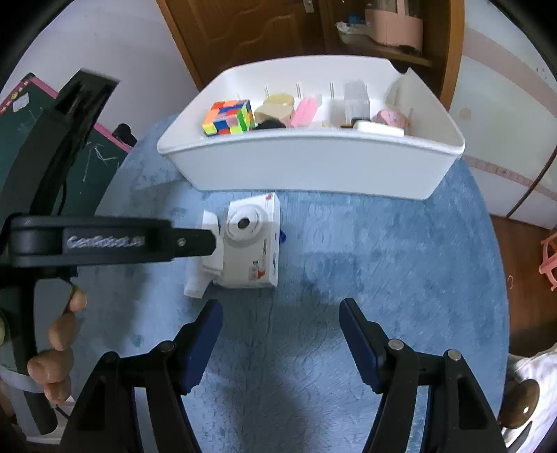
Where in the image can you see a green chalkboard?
[13, 137]

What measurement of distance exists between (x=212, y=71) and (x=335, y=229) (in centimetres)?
137.0

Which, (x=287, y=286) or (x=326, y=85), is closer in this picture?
(x=287, y=286)

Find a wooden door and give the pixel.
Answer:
(251,31)

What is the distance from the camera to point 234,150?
0.173m

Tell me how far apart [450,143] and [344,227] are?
0.448 ft

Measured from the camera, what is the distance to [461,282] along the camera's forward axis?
14.5 cm

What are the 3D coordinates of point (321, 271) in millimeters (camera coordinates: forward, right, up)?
(179, 33, -22)

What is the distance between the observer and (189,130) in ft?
0.743

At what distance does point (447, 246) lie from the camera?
16.3cm

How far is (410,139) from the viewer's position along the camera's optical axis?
124mm

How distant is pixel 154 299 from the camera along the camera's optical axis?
197 mm

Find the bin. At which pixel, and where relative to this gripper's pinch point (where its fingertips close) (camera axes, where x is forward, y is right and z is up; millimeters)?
[313,163], offset (46, 26, 107)

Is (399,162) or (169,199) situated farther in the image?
(169,199)

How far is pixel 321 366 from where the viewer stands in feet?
0.477

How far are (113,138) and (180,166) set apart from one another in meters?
0.506

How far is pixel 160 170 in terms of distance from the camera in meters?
0.298

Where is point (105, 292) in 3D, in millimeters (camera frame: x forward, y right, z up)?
(217, -243, -65)

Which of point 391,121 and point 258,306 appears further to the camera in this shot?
point 391,121

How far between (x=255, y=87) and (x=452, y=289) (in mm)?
405
